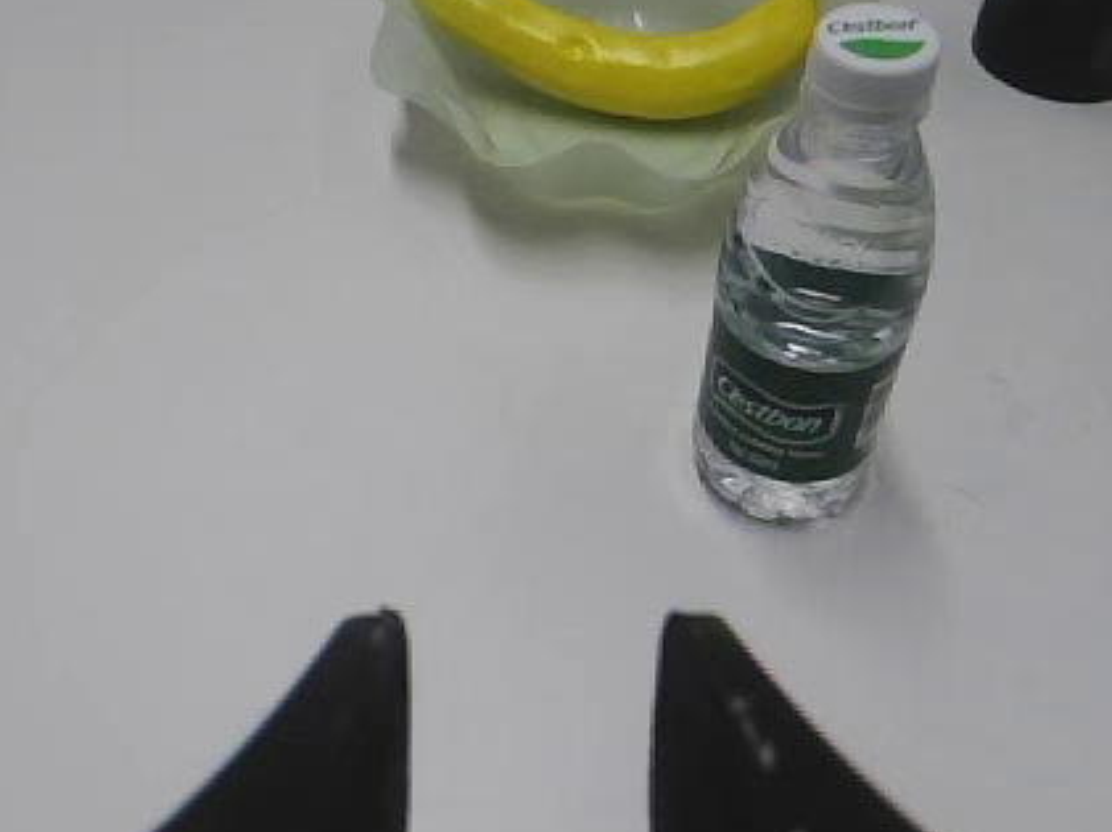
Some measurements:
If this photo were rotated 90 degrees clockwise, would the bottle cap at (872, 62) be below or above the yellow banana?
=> below
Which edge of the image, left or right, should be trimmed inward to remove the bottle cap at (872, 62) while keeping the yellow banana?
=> right
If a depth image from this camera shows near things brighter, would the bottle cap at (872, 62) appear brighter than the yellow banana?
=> yes
